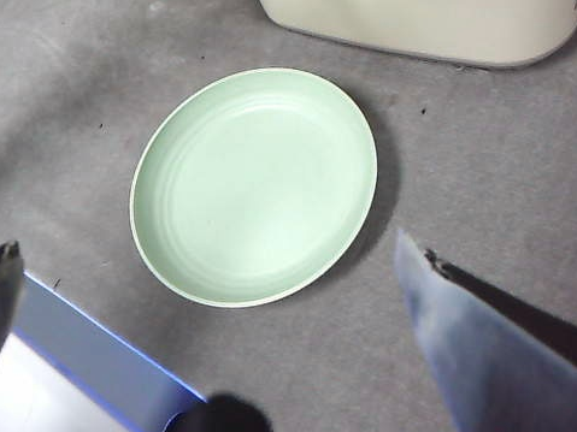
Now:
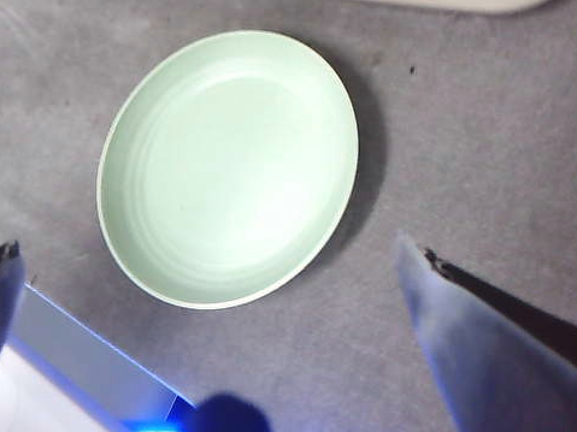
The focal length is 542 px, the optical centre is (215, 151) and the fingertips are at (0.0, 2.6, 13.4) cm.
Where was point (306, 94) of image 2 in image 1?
[329, 126]
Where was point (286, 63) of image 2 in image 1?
[312, 98]
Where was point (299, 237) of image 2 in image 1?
[318, 249]
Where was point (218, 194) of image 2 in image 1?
[243, 210]
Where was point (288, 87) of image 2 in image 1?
[313, 119]
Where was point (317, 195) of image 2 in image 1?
[335, 213]
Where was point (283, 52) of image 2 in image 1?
[311, 88]
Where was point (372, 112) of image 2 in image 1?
[387, 145]
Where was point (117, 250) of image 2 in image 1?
[147, 256]
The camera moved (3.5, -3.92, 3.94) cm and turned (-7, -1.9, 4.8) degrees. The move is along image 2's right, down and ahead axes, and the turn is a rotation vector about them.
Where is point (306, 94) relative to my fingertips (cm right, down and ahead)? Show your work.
In image 1: (329, 126)
Lens distortion: small
With the camera's turn undone = (329, 126) rotated by (7, 1.9, -4.8) degrees = (344, 48)
Shift in y = 48 - 94 = -46 px
Pixels from centre = 48 - 151 = -103 px
Depth = (focal length * move down - pixels from centre * move ahead) / shift = (542 * (-3.92) - (-103) * 3.94) / (-46) = (-2124.64 - (-405.82)) / (-46) = -1718.82 / (-46) = 37.4 cm
Right of the camera = (x - centre x) * depth / focal length = (306 - 215) * 37.4 / 542 = 6.3 cm
Down from the camera = (y - centre y) * depth / focal length = (94 - 151) * 37.4 / 542 = -3.9 cm
From the fingertips = (right, down, depth) - fingertips = (6.3, -3.9, 37.4) - (0.0, 2.6, 13.4) = (6.3, -6.5, 24.0) cm
Between the fingers? no
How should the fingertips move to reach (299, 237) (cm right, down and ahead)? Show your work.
In image 1: (318, 249)
Lens distortion: small
With the camera's turn undone = (318, 249) rotated by (7, 1.9, -4.8) degrees = (340, 173)
Shift in y = 173 - 237 = -64 px
Pixels from centre = 173 - 151 = 22 px
Depth = (focal length * move down - pixels from centre * move ahead) / shift = (542 * (-3.92) - 22 * 3.94) / (-64) = (-2124.64 - 86.68) / (-64) = -2211.32 / (-64) = 34.6 cm
Right of the camera = (x - centre x) * depth / focal length = (299 - 215) * 34.6 / 542 = 5.4 cm
Down from the camera = (y - centre y) * depth / focal length = (237 - 151) * 34.6 / 542 = 5.5 cm
From the fingertips = (right, down, depth) - fingertips = (5.4, 5.5, 34.6) - (0.0, 2.6, 13.4) = (5.4, 2.9, 21.2) cm
Between the fingers? no
